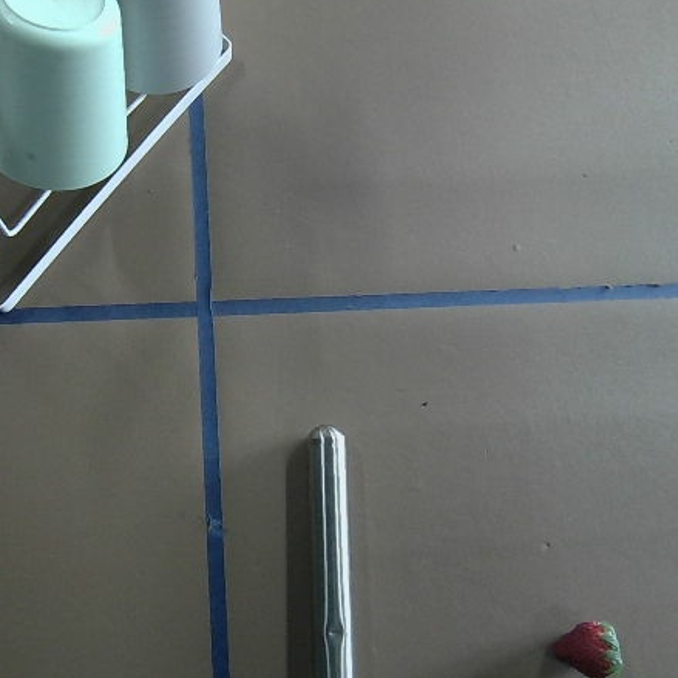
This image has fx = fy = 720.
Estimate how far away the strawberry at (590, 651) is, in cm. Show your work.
True size ≈ 3.4 cm
Edge pixels: (563, 660), (619, 642)
Size in the image = √((619 - 563)² + (660 - 642)²) = 59 px
Depth = focal length × true size / size in the image = 720 × 3.4 / 59 = 41.5 cm
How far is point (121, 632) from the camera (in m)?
0.42
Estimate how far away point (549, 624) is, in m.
0.44
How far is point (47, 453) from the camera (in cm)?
43.2
